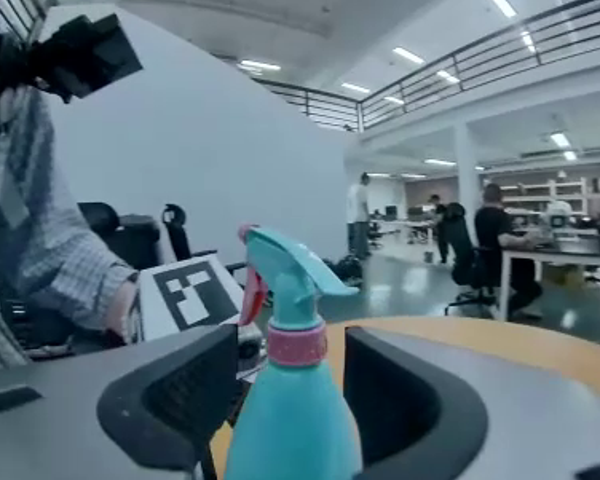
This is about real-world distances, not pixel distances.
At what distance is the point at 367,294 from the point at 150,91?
348.5 centimetres

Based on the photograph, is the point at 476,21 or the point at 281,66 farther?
the point at 281,66

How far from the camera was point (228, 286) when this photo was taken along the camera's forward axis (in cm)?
18.7

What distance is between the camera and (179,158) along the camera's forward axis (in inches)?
83.82

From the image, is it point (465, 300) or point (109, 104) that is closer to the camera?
point (109, 104)

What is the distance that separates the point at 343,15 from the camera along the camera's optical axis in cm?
327.2

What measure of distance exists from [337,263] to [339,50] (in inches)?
168.72

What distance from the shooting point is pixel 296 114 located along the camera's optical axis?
3029 millimetres

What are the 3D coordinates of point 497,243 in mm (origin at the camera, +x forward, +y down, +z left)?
(1945, 74, -1859)

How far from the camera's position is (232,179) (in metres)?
2.521

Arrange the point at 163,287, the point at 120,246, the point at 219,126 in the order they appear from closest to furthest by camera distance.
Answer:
the point at 163,287 → the point at 120,246 → the point at 219,126

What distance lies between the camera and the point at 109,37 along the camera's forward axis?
0.438ft

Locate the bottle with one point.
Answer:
[291, 464]

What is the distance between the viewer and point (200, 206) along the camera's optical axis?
2.322m

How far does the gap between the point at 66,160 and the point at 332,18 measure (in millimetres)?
4819

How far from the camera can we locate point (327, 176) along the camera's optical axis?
11.357ft

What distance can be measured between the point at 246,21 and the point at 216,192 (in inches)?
147.40

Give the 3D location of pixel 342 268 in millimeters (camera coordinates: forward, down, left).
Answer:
(3421, 413, -602)
